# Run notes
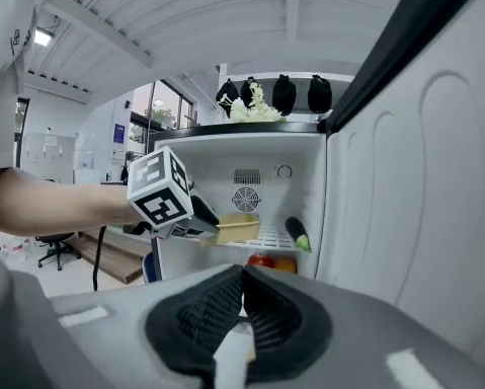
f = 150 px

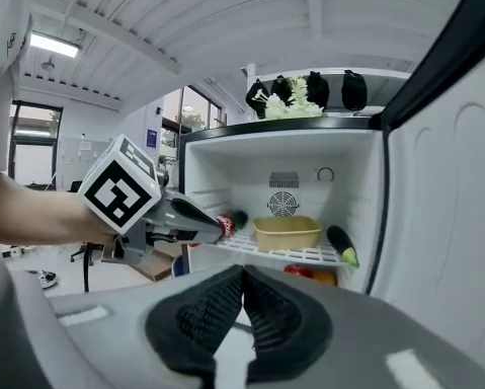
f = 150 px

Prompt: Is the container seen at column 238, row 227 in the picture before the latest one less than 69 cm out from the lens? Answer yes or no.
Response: yes

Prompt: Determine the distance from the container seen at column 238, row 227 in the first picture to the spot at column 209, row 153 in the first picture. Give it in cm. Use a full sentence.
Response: Measured point to point, the container seen at column 238, row 227 in the first picture and the spot at column 209, row 153 in the first picture are 23.5 cm apart.

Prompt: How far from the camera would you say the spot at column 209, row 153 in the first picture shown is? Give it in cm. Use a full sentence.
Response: The scene depth at the spot at column 209, row 153 in the first picture shown is 44.1 cm.

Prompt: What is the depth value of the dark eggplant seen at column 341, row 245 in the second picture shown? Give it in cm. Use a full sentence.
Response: The image puts the dark eggplant seen at column 341, row 245 in the second picture shown at a depth of 28.7 cm.

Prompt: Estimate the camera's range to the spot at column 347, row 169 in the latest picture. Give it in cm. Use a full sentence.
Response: The spot at column 347, row 169 in the latest picture has a depth from the camera of 33.7 cm.

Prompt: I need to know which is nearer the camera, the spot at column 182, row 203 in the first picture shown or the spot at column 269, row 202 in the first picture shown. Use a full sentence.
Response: When the spot at column 182, row 203 in the first picture shown and the spot at column 269, row 202 in the first picture shown are compared by distance to the camera, the closer is the spot at column 182, row 203 in the first picture shown.

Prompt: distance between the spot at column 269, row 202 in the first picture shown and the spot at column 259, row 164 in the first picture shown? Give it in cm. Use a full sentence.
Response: The actual distance between the spot at column 269, row 202 in the first picture shown and the spot at column 259, row 164 in the first picture shown is close to 12.6 cm.

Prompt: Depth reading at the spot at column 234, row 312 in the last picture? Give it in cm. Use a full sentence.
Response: The distance from the camera to the spot at column 234, row 312 in the last picture is 9.3 cm.

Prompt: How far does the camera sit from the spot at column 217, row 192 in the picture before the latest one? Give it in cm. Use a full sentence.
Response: The image puts the spot at column 217, row 192 in the picture before the latest one at a depth of 52.4 cm.

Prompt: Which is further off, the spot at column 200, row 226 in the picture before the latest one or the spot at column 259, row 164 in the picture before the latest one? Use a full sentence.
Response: Of the spot at column 200, row 226 in the picture before the latest one and the spot at column 259, row 164 in the picture before the latest one, the camera is farther from the spot at column 259, row 164 in the picture before the latest one.

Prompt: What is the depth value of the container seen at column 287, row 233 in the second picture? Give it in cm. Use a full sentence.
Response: Looking through the camera, the container seen at column 287, row 233 in the second picture is about 31.5 cm away.

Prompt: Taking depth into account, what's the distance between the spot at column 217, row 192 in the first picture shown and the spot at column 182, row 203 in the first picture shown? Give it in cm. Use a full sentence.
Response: Measured in 3D, the distance from the spot at column 217, row 192 in the first picture shown to the spot at column 182, row 203 in the first picture shown is 33.5 cm.

